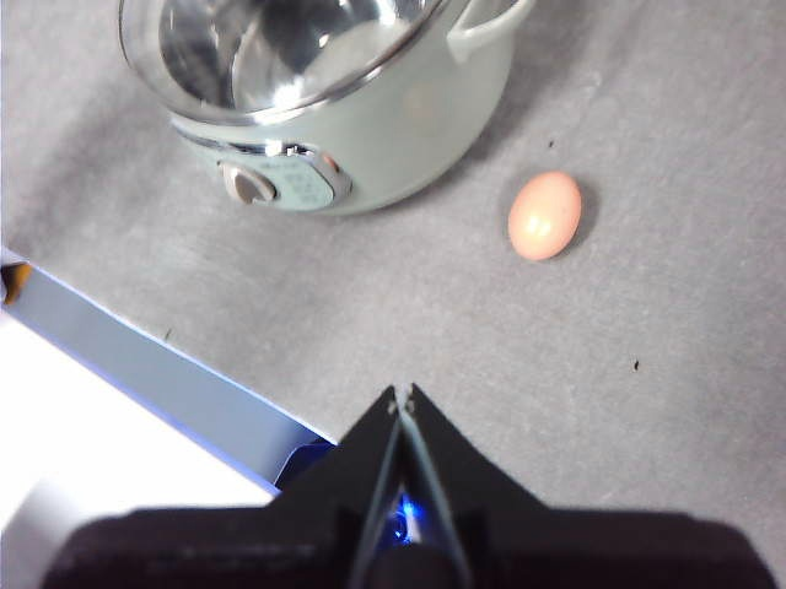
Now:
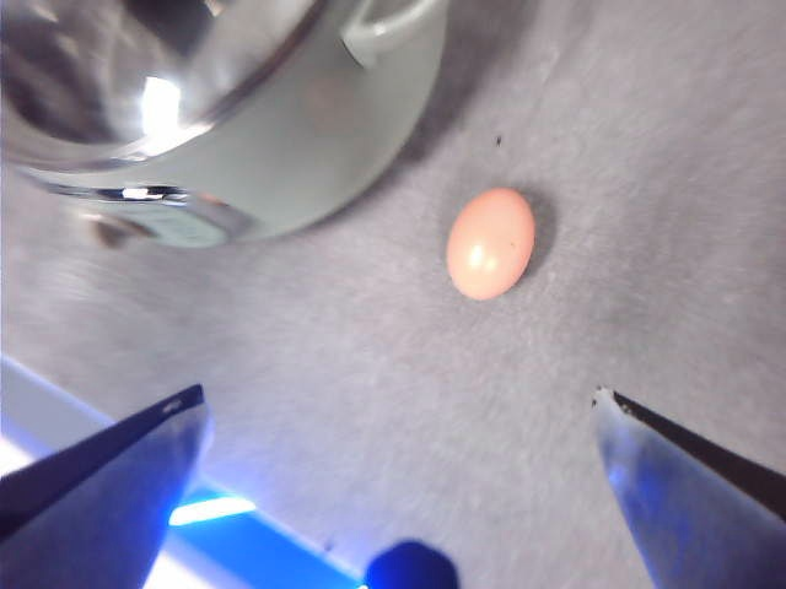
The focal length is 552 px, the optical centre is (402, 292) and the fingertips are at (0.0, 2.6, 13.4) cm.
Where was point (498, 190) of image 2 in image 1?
[552, 173]
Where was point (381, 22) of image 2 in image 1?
[473, 28]
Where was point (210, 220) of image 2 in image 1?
[325, 179]
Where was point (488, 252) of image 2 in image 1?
[543, 218]
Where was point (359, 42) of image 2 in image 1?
[456, 41]
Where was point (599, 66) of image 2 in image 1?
[634, 89]
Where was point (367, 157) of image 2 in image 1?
[449, 143]
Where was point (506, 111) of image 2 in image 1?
[557, 122]
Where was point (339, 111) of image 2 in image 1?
[434, 99]
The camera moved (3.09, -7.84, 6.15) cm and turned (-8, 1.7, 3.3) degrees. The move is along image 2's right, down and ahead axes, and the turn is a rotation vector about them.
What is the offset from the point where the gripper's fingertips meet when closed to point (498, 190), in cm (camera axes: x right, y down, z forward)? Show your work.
In image 1: (552, 173)
Lens distortion: small
Corrected for the turn = (552, 173) rotated by (8, -1.7, -3.3) degrees = (531, 82)
Disparity in y = 82 − 190 = -108 px
Pixels from centre = 82 − 292 = -210 px
Depth = (focal length × move down − pixels from centre × move ahead) ÷ disparity = (552 × (-7.84) − (-210) × 6.15) ÷ (-108) = (-4327.68 − (-1291.5)) ÷ (-108) = -3036.18 ÷ (-108) = 28.1 cm
Right of the camera = (x − centre x) × depth ÷ focal length = (498 − 402) × 28.1 ÷ 552 = 4.9 cm
Down from the camera = (y − centre y) × depth ÷ focal length = (190 − 292) × 28.1 ÷ 552 = -5.2 cm
Offset = (right, down, depth) − fingertips = (4.9, -5.2, 28.1) − (0.0, 2.6, 13.4) = (4.9, -7.8, 14.7) cm
Would the fingertips close on that exact spot? no
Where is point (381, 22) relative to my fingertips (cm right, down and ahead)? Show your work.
In image 1: (473, 28)
Lens distortion: small
Corrected for the turn = (473, 28) rotated by (8, -1.7, -3.3) degrees = (443, -77)
Disparity in y = -77 − 22 = -99 px
Pixels from centre = -77 − 292 = -369 px
Depth = (focal length × move down − pixels from centre × move ahead) ÷ disparity = (552 × (-7.84) − (-369) × 6.15) ÷ (-99) = (-4327.68 − (-2269.35)) ÷ (-99) = -2058.33 ÷ (-99) = 20.8 cm
Right of the camera = (x − centre x) × depth ÷ focal length = (381 − 402) × 20.8 ÷ 552 = -0.8 cm
Down from the camera = (y − centre y) × depth ÷ focal length = (22 − 292) × 20.8 ÷ 552 = -10.2 cm
Offset = (right, down, depth) − fingertips = (-0.8, -10.2, 20.8) − (0.0, 2.6, 13.4) = (-0.8, -12.8, 7.4) cm
Would the fingertips close on that exact spot? no
